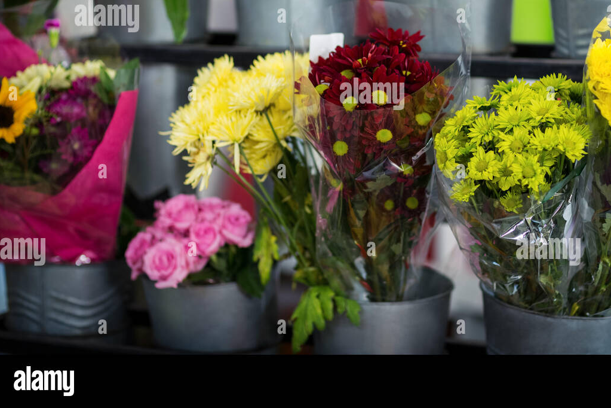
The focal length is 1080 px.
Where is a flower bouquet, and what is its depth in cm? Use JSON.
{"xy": [376, 166], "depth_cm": 122.8}
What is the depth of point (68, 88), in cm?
142.3
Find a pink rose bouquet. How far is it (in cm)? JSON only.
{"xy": [197, 245], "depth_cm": 139.3}
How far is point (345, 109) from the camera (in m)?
1.194
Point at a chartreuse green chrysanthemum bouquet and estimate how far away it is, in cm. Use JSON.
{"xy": [513, 184], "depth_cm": 114.1}
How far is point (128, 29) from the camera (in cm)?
160.8
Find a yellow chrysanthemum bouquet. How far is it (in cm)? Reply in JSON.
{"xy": [254, 149], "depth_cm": 131.5}
